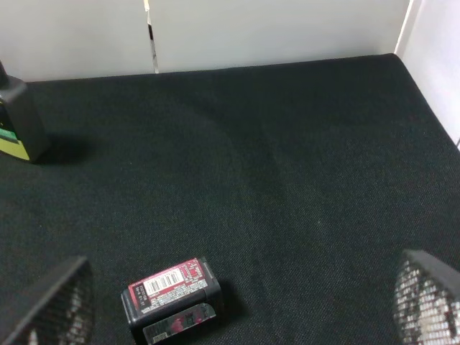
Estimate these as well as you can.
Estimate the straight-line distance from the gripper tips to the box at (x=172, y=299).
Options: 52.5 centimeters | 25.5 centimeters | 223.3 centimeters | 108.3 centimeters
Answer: 25.5 centimeters
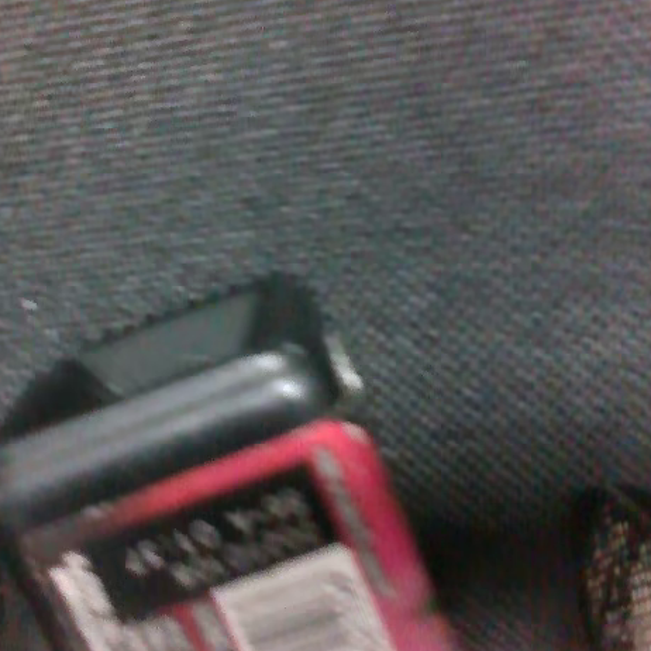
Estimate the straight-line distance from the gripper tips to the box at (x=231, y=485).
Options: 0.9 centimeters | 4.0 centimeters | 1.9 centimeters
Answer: 4.0 centimeters
